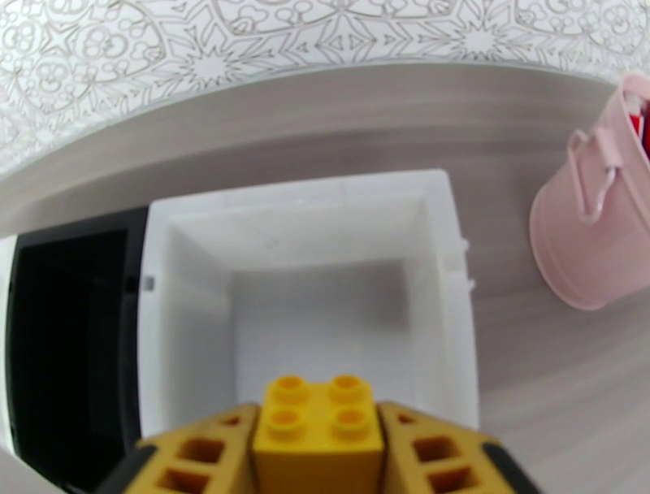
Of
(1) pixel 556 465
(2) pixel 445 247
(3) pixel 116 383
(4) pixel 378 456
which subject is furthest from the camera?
(3) pixel 116 383

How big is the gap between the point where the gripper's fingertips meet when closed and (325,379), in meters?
0.084

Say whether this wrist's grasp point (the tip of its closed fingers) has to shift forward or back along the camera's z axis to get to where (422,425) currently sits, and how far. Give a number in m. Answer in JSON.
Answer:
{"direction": "back", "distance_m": 0.017}

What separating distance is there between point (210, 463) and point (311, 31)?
0.935 feet

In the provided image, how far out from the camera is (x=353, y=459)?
6.4cm

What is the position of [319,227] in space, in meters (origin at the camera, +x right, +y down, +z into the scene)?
(-0.001, -0.010, 0.145)

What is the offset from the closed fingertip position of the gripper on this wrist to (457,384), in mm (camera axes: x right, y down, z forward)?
(41, -6, 7)

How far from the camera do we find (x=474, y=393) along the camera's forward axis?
9.3 cm

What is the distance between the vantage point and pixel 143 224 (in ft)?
0.419

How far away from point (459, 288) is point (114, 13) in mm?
303

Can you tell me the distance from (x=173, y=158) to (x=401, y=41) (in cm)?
21.2

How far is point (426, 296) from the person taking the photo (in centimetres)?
13.4

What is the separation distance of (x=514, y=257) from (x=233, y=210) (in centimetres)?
15.9

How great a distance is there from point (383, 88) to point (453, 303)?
186 mm

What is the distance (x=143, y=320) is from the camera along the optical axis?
11.5cm

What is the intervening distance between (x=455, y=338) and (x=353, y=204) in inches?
2.36

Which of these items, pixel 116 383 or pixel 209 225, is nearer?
pixel 209 225

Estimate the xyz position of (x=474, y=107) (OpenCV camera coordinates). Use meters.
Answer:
(0.113, -0.105, 0.215)

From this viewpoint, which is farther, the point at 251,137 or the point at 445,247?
the point at 251,137

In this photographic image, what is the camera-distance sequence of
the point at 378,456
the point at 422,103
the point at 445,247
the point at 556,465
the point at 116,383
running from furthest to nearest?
the point at 422,103
the point at 116,383
the point at 556,465
the point at 445,247
the point at 378,456

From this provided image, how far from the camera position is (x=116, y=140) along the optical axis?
256 millimetres

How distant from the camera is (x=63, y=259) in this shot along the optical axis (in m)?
0.159

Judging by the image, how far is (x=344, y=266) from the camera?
187 mm

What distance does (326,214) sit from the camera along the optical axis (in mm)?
133

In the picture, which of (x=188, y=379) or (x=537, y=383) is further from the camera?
(x=537, y=383)

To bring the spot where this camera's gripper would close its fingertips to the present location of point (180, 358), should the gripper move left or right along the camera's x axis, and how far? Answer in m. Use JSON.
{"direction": "left", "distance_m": 0.058}

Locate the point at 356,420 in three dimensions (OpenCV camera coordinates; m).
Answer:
(0.008, 0.041, 0.074)
